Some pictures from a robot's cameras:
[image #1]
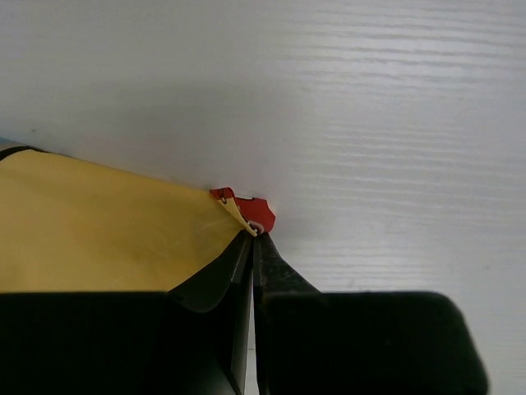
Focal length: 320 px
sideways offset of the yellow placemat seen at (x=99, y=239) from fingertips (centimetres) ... left 7.0
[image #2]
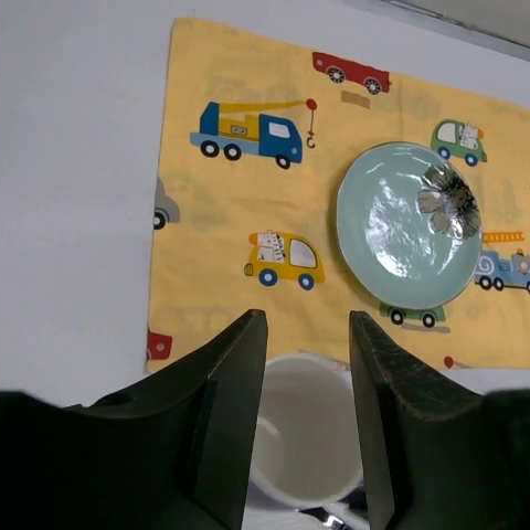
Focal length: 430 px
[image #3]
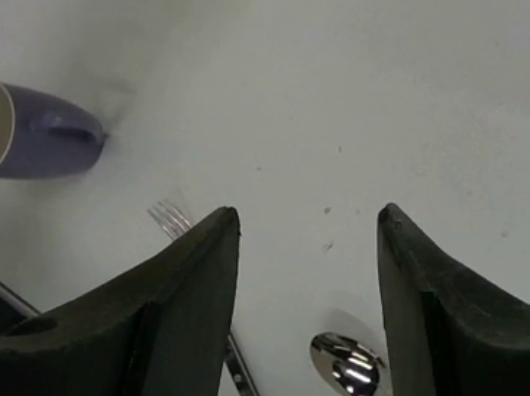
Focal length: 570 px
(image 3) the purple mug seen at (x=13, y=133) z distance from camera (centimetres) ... 44.8
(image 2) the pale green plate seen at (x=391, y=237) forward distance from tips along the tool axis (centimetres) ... 26.6
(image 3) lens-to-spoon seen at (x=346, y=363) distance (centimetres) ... 38.3
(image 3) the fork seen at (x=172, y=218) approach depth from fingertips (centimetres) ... 18.7
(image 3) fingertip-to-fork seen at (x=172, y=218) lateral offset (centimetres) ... left 12.7
